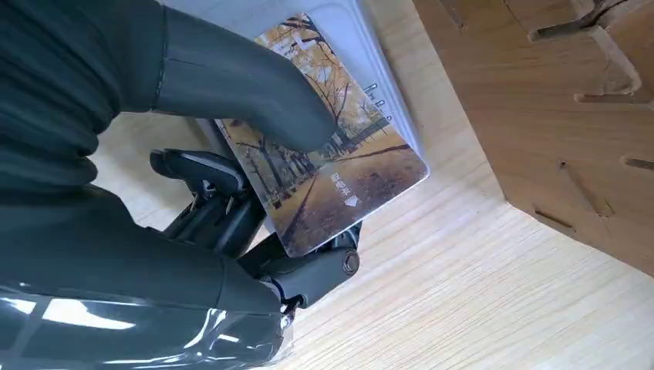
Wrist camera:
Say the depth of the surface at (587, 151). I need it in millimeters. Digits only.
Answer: 127
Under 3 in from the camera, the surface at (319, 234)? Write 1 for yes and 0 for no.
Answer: 0
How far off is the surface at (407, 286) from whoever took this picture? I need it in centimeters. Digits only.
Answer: 21.4
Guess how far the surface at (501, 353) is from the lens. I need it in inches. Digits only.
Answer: 9.5
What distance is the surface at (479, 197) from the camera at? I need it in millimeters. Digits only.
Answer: 206
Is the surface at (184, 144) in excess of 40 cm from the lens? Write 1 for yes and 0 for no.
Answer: 0
